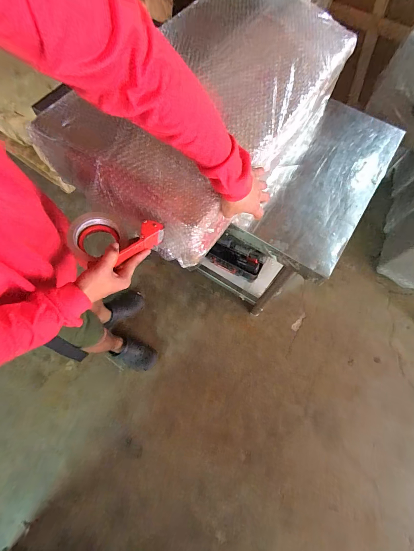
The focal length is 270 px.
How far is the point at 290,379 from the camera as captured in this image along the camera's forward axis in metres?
1.25

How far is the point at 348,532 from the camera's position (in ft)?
3.45

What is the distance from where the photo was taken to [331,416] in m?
1.24

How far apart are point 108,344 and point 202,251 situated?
1.880 feet

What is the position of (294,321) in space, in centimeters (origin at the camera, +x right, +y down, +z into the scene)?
(43.6, 22.7, 133.8)

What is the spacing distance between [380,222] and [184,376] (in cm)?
138.7

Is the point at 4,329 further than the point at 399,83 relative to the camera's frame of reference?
No

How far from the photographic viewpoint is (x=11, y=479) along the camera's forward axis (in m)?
1.05

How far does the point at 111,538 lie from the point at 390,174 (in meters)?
2.26

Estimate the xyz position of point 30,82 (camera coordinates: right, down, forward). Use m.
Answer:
(-0.845, -0.927, 1.289)

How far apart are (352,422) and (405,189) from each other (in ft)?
4.16

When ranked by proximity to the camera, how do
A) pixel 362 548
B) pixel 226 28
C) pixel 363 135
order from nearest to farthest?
pixel 226 28, pixel 363 135, pixel 362 548

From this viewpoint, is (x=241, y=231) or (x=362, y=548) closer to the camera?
(x=241, y=231)

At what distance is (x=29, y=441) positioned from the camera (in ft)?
3.59

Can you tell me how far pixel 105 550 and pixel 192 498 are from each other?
0.36 meters

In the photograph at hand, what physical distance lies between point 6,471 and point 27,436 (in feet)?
0.44

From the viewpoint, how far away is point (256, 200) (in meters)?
0.53

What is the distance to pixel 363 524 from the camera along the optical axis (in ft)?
3.46

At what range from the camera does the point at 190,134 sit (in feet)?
1.23

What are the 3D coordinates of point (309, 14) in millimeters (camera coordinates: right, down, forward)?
(258, -662, 680)

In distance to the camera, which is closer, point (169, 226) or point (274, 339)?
point (169, 226)

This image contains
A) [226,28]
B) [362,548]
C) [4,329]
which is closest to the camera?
[4,329]

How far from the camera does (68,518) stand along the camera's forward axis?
3.608ft
